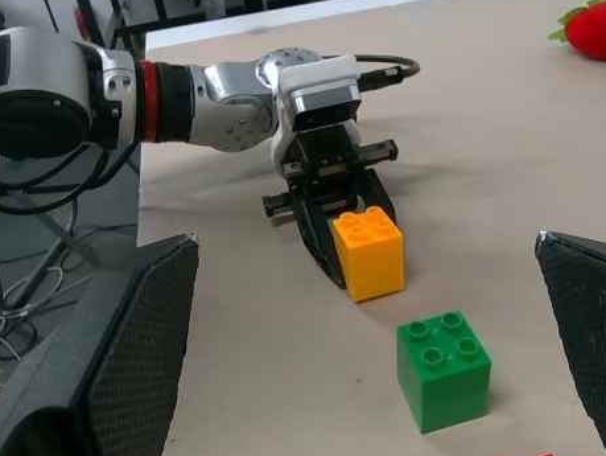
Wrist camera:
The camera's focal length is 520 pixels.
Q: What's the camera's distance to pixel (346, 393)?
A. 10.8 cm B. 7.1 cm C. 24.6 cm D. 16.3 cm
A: C.
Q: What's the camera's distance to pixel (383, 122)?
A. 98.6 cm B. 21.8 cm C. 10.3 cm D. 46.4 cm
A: D.
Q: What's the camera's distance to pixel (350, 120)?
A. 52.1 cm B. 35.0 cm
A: B.
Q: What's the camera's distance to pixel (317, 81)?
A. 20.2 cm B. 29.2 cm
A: B.
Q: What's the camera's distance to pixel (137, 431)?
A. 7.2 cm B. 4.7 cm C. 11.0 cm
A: A.
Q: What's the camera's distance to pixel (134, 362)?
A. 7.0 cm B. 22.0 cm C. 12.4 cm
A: A.
